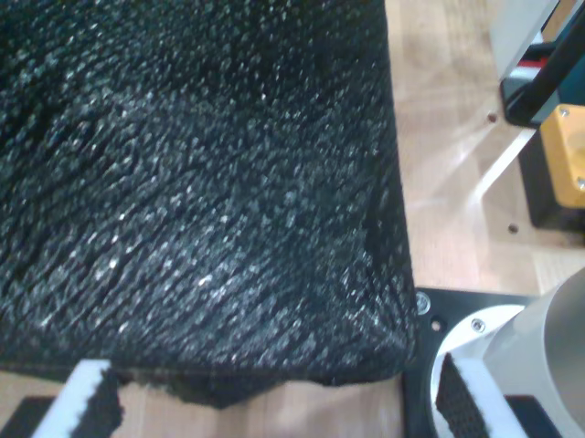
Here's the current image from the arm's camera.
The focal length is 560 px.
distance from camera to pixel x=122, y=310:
9.6 inches
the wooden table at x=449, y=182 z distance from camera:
16.5 inches
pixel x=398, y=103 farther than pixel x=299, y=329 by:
7.9 inches
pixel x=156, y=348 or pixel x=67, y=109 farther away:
pixel x=67, y=109
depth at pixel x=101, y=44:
13.0 inches
